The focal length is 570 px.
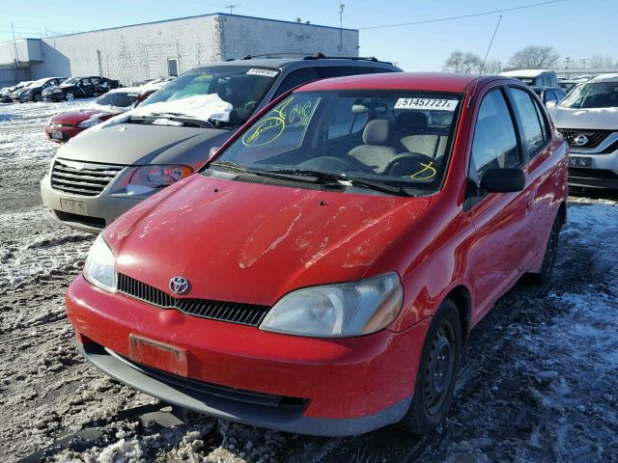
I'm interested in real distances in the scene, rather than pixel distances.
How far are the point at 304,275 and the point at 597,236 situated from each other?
494 centimetres

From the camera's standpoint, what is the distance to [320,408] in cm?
230

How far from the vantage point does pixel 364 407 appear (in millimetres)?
2322

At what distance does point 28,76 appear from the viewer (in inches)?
2432

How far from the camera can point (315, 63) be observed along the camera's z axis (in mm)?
6562

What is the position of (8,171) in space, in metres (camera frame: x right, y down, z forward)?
(-5.40, -1.08, 10.25)

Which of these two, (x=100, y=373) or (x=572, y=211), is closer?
(x=100, y=373)

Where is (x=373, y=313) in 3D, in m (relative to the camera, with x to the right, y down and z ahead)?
(0.26, 0.33, 2.32)

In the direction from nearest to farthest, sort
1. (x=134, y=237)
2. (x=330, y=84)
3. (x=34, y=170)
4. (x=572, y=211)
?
(x=134, y=237) < (x=330, y=84) < (x=572, y=211) < (x=34, y=170)

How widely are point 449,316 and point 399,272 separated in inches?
21.6

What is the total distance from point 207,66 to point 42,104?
30.6 m

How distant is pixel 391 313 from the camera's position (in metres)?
2.34

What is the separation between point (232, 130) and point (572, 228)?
159 inches

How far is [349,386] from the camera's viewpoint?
2266mm

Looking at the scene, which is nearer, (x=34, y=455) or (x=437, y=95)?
(x=34, y=455)

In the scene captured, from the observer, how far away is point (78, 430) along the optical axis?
281 cm

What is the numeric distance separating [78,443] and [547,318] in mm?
3175

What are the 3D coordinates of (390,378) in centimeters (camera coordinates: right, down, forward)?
(34, 61, 236)

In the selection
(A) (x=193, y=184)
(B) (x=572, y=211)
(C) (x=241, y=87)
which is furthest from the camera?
(B) (x=572, y=211)

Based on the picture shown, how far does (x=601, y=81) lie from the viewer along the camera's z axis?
9.73m

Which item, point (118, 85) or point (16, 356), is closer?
point (16, 356)

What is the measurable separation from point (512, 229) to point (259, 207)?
64.9 inches

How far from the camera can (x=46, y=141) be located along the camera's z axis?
14.6 metres
